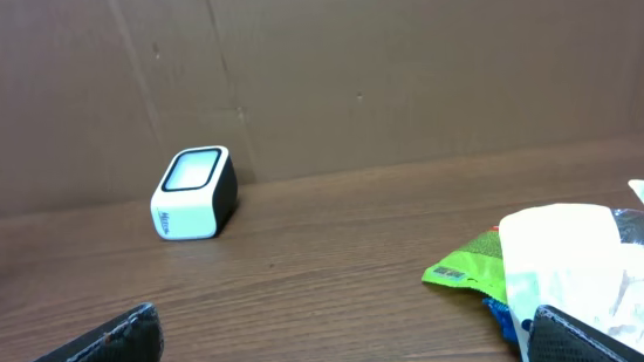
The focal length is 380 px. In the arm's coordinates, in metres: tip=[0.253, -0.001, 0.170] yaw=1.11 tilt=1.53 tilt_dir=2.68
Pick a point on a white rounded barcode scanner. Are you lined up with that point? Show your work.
White rounded barcode scanner: pixel (194, 199)
Spot straight below the gripper: below the image
Gap right in the image: about -0.214 m
Gap up in the image: about 0.359 m
Image right, in the arm's axes = (cos(yaw), sin(yaw)) = (cos(1.11), sin(1.11)) = (0.445, 0.896)
Image up, in the arm's axes = (-sin(yaw), cos(yaw)) = (-0.896, 0.445)
Move = gap right * image right + gap up * image up = -0.214 * (0.445, 0.896) + 0.359 * (-0.896, 0.445) = (-0.417, -0.032) m
Target = tip + move = (0.253, -0.001) + (-0.417, -0.032) = (-0.164, -0.033) m
Length of the move = sqrt((-0.417)^2 + (-0.032)^2) = 0.418 m
Lined up (within 0.02 m)? 0.418 >= 0.02, so no
